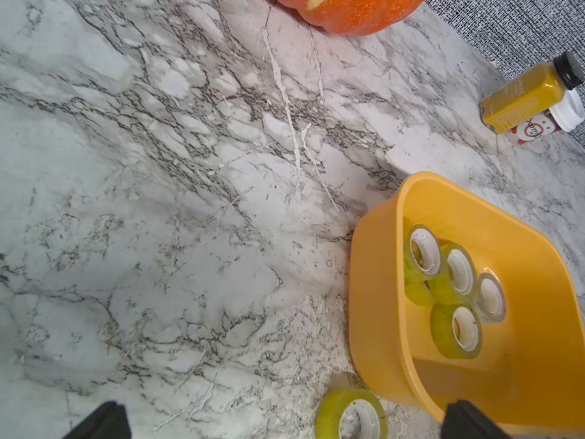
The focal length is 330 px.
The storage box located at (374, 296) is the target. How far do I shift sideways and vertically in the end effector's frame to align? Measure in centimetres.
It's 6.2 centimetres to the right and 4.6 centimetres down in the gripper's frame.

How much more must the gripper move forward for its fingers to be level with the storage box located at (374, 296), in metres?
Close to 0.111 metres.

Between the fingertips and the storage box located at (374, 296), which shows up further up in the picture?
In the picture, the storage box located at (374, 296) appears further up.

